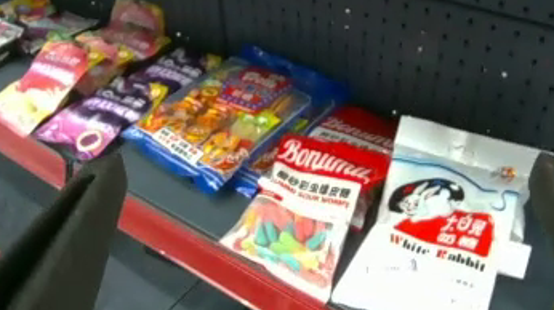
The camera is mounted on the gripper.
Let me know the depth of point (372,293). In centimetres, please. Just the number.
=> 47.5
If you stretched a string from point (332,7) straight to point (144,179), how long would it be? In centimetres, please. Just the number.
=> 30.9
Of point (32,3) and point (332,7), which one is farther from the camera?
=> point (32,3)
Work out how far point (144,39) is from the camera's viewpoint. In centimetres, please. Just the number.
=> 84.5
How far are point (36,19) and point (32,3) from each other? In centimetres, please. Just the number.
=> 6.5
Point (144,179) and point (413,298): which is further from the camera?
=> point (144,179)
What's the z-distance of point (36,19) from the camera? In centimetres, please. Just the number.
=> 93.4
